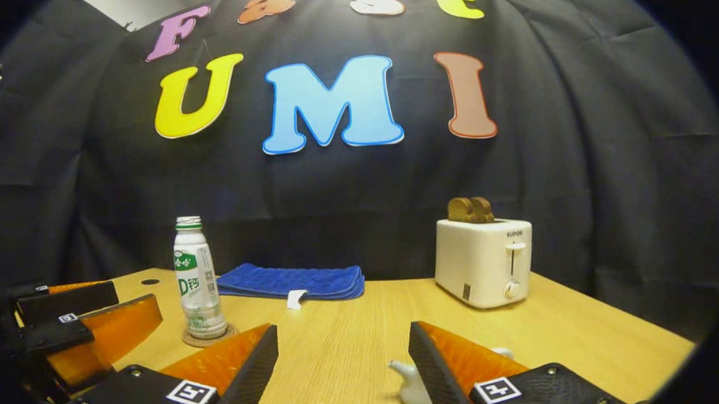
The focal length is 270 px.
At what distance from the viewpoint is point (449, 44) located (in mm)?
672

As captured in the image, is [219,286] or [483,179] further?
[483,179]

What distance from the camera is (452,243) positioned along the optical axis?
0.48m

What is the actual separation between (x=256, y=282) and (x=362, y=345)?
12.77 inches

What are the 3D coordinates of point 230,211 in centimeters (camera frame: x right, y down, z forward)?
(-33.3, 2.6, 62.4)

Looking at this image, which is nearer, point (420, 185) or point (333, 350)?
point (333, 350)

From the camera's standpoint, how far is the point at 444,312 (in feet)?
1.31

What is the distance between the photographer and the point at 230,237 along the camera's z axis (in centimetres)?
62.8

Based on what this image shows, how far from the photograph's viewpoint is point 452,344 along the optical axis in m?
0.11

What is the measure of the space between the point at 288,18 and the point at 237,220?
80.6 centimetres

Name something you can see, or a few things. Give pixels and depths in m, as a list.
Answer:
- teapot [415, 388]: 0.165 m
- toaster [484, 262]: 0.384 m

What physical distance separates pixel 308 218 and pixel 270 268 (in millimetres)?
179

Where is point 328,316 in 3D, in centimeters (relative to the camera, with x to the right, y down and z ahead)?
(-5.0, 22.4, 41.2)

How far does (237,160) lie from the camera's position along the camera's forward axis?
62.3 centimetres

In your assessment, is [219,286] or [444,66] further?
[444,66]

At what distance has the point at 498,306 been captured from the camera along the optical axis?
373 millimetres

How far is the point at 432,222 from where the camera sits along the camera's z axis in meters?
0.63

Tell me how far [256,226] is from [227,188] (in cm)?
13.8
